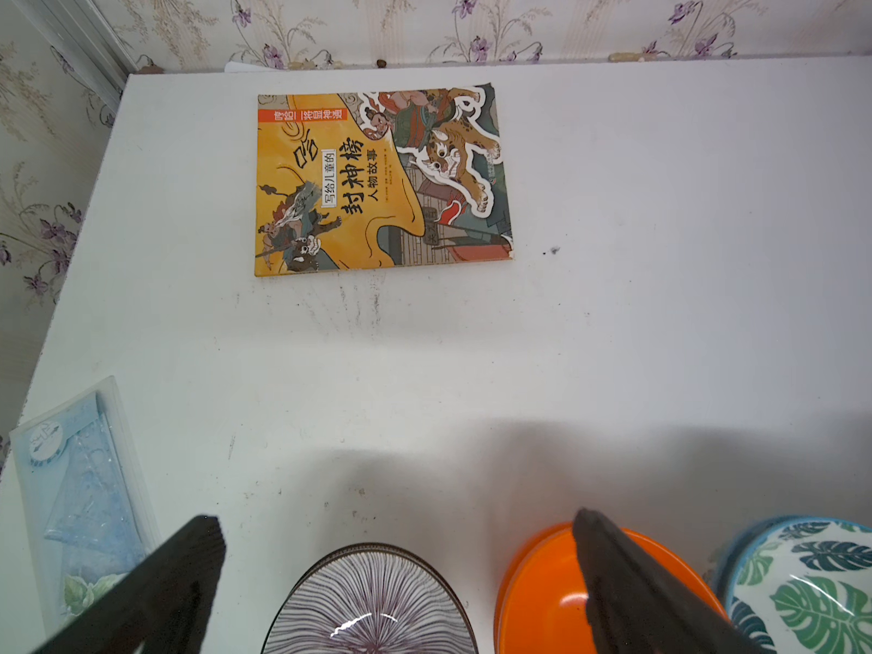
### Camera frame question: should the TCP go up or down to point at the floral bowl seen at (817, 584)?
down

### What's the forward offset of the floral bowl seen at (817, 584) from the fingertips along the tool axis, in mm? Just the number.
64

### Where does the floral bowl seen at (817, 584) sit laterally compared with the fingertips, in mm? Just the number. Positive means right.
244

